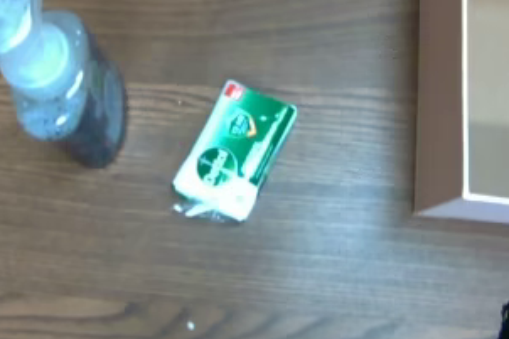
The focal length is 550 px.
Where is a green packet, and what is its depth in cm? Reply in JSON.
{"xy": [233, 149], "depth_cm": 37.7}
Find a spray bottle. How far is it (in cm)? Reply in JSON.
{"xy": [58, 80], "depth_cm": 30.6}
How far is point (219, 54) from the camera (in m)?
0.426
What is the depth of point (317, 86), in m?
0.414
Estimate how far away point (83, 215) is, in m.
0.401
